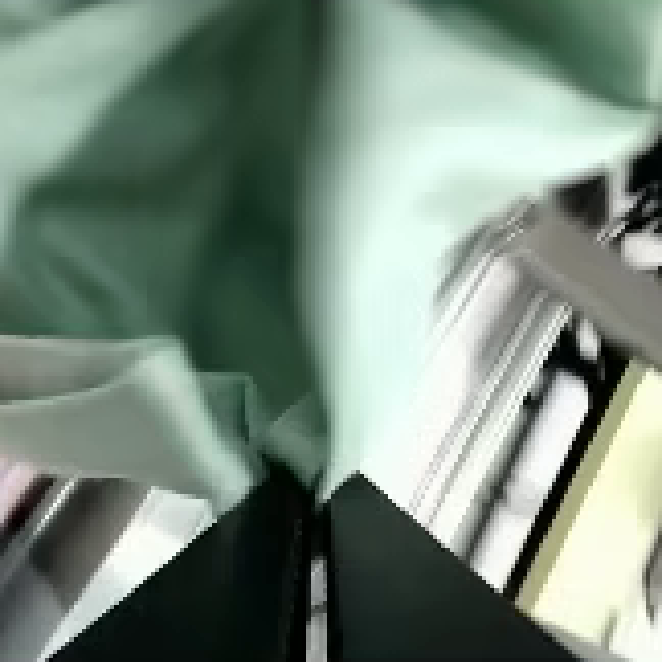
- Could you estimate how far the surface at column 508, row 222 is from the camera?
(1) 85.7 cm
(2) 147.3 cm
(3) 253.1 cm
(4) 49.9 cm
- (4) 49.9 cm
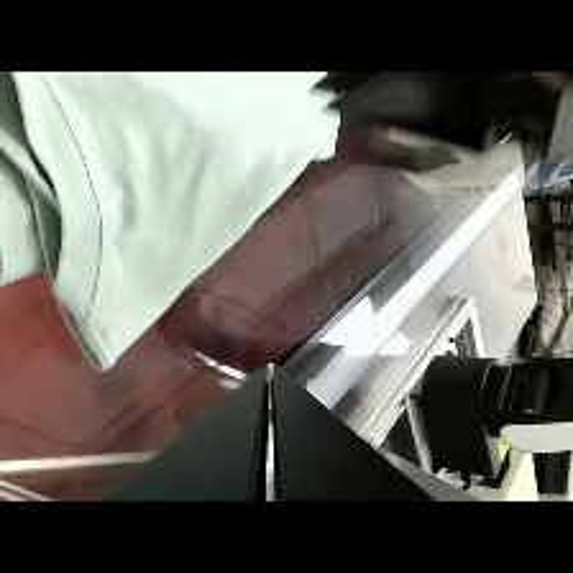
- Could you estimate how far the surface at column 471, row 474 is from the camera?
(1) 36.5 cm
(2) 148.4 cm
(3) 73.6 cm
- (3) 73.6 cm
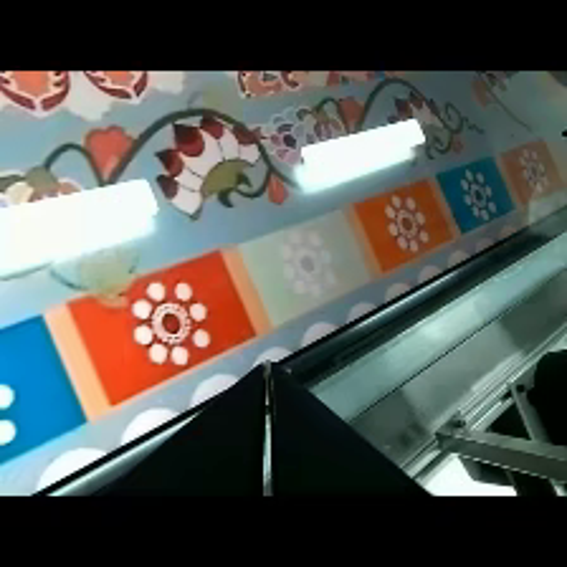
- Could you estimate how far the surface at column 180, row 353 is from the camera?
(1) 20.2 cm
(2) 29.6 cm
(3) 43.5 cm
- (3) 43.5 cm
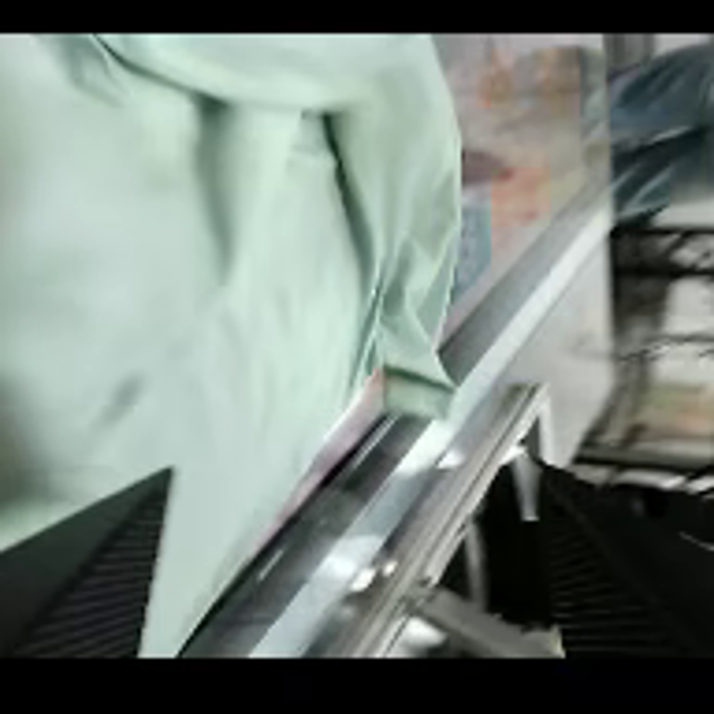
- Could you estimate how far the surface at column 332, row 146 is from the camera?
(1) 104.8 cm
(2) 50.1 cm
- (2) 50.1 cm
